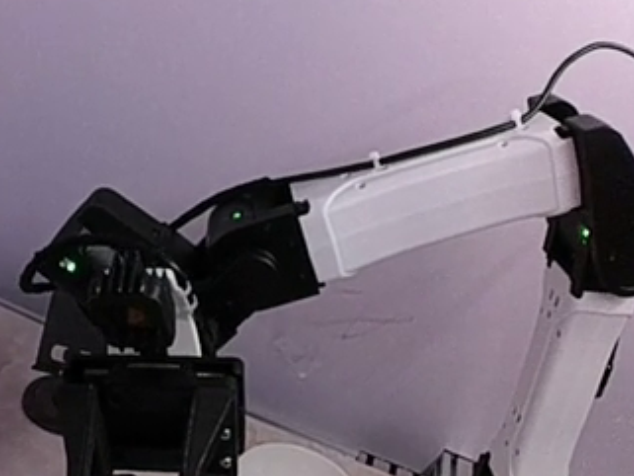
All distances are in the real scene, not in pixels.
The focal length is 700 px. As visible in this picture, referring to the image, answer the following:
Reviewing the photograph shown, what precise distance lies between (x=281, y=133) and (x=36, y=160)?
12.18 inches

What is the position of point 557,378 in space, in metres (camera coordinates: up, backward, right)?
(-0.099, -0.493, 0.181)

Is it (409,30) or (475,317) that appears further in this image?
(475,317)

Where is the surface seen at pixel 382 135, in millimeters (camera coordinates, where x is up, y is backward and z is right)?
(106, -717, 68)

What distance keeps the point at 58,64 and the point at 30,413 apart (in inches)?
15.78

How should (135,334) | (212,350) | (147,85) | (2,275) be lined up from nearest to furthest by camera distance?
1. (135,334)
2. (212,350)
3. (147,85)
4. (2,275)

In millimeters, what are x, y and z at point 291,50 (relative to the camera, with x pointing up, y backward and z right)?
(194, -707, -23)

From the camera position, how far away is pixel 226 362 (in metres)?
0.373

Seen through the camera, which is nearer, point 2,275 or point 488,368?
point 488,368

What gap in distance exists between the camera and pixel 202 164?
0.764m

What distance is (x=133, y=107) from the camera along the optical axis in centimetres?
75.8

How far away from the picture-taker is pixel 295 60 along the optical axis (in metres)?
0.709

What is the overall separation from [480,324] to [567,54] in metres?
0.304

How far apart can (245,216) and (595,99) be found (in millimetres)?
421

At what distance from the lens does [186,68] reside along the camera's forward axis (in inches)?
28.83

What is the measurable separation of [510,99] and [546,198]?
0.917 ft

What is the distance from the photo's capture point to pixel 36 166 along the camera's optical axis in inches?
31.64

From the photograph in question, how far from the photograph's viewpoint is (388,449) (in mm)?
832

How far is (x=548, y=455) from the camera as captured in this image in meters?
0.520

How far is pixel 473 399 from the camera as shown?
0.788 meters

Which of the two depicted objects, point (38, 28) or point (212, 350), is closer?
point (212, 350)

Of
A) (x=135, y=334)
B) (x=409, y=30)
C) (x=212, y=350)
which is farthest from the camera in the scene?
(x=409, y=30)

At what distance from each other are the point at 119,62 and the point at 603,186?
53.9 centimetres
